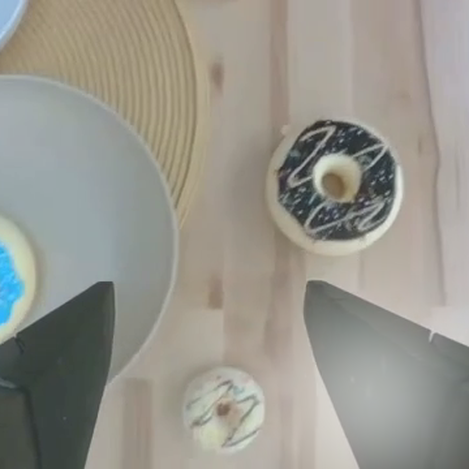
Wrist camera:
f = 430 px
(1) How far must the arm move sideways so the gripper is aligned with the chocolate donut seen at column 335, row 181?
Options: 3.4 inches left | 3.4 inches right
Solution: 3.4 inches right
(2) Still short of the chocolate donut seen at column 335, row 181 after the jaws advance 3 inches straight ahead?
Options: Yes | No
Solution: Yes
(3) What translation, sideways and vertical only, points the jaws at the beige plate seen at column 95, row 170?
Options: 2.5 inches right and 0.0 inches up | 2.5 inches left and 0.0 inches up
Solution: 2.5 inches left and 0.0 inches up
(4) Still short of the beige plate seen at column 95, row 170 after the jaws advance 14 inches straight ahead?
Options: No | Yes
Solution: No
